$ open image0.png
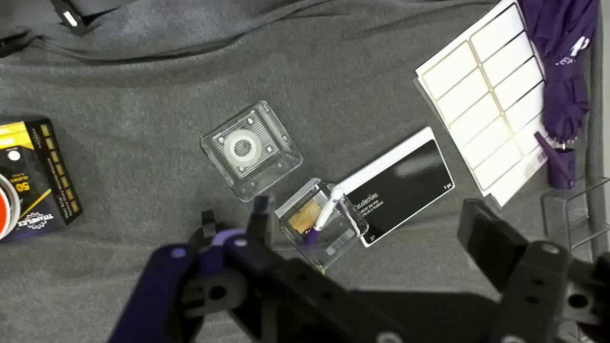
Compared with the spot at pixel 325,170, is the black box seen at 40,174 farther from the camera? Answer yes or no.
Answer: No
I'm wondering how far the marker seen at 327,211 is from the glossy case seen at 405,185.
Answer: 158 mm
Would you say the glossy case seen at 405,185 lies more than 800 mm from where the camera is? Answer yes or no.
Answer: No
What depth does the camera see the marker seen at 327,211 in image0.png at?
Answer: 565 mm
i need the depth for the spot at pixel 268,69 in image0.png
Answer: 514 mm
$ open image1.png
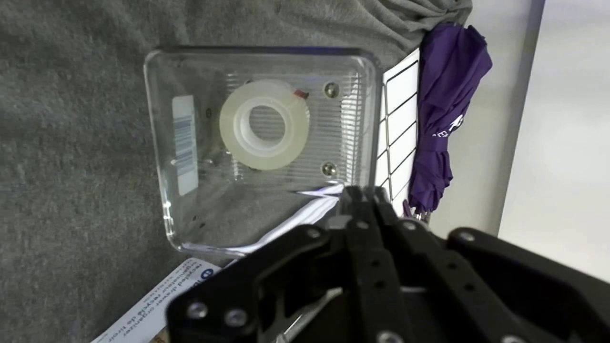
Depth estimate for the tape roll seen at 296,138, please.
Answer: 237 mm
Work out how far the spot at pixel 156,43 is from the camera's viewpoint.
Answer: 233 mm
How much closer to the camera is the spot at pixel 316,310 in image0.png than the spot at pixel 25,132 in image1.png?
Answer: 110 mm
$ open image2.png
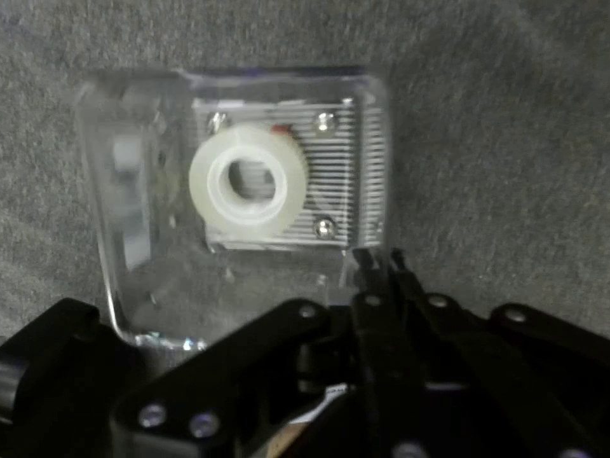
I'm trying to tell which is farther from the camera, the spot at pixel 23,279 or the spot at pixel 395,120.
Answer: The spot at pixel 23,279
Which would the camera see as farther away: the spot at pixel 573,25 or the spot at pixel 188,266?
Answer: The spot at pixel 188,266
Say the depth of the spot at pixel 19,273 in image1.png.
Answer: 200 mm
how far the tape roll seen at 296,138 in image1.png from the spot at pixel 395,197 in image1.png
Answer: 404 mm
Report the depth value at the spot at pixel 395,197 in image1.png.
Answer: 601 mm
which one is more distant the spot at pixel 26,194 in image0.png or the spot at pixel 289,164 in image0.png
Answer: The spot at pixel 289,164 in image0.png
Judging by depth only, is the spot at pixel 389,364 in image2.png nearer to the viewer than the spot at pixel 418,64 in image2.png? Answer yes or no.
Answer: Yes
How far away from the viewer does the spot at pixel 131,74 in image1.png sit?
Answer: 225 mm
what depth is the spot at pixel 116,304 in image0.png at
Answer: 525 mm
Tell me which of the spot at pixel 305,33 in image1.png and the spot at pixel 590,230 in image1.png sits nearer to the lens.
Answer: The spot at pixel 305,33 in image1.png
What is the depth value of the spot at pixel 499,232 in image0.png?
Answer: 131 mm
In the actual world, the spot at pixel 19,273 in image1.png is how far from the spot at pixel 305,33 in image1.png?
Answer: 287 mm
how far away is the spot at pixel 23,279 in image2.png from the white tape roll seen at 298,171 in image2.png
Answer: 189 mm
